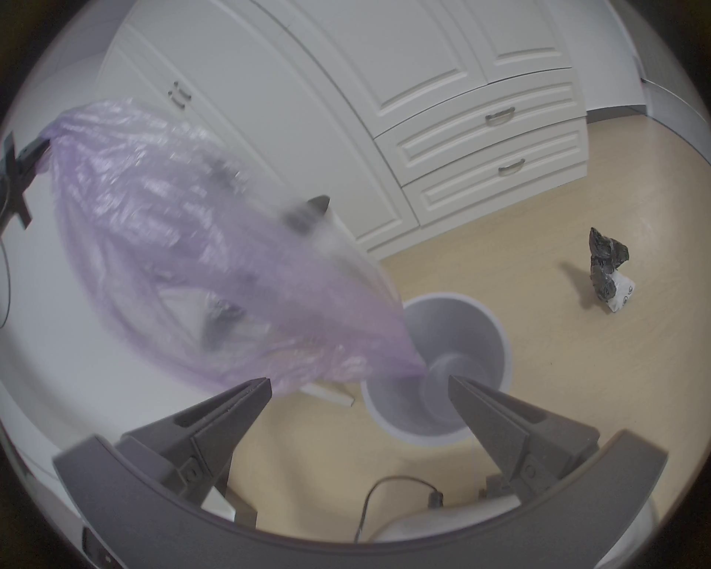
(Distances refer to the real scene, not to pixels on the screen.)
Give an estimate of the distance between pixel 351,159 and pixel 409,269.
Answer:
Best guess: 447 mm.
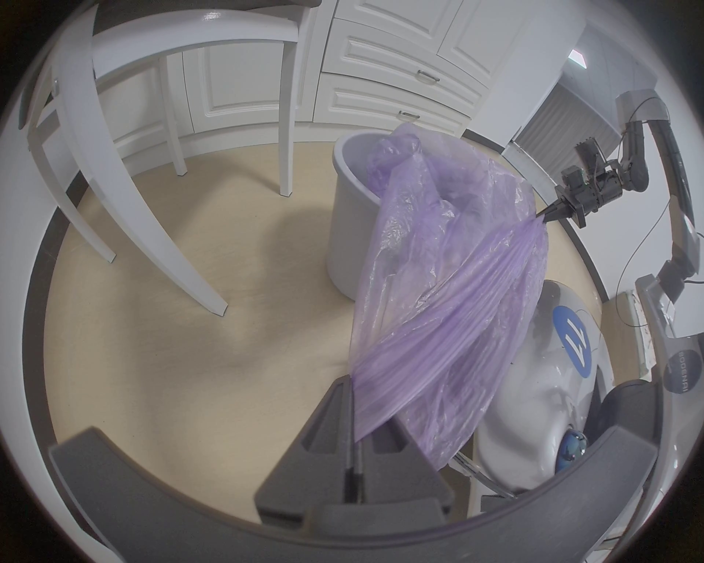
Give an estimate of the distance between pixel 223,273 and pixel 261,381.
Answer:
Best guess: 219 mm.
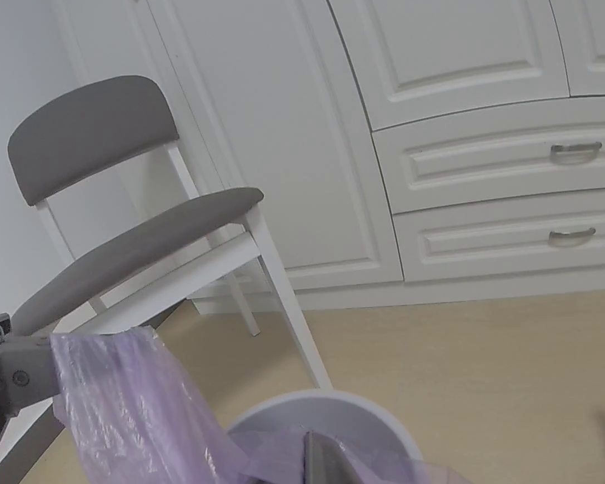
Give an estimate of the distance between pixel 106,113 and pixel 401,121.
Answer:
Best guess: 635 mm.
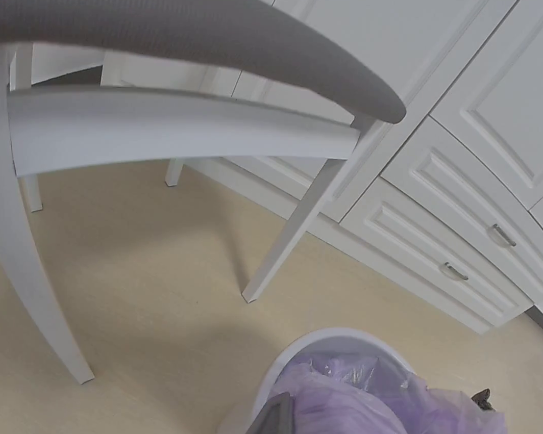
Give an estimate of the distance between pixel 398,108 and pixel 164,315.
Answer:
Best guess: 464 mm.
